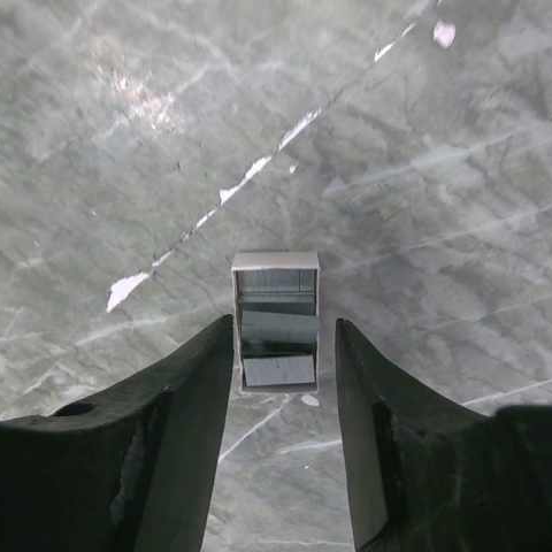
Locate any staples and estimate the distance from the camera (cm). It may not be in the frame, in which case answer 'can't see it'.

(x=275, y=286), 15.7cm

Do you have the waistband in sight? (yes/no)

No

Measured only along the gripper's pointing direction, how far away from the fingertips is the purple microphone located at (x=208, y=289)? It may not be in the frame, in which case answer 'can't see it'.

can't see it

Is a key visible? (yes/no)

No

